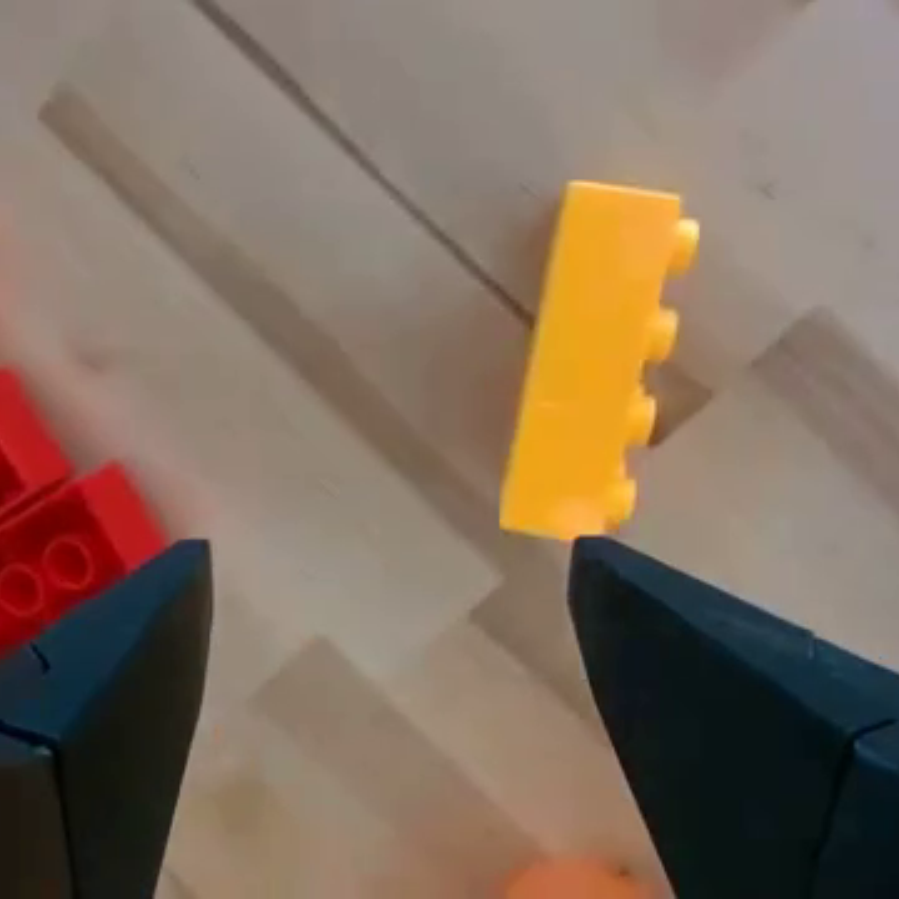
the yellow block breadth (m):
0.021
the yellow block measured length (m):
0.063
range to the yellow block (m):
0.144
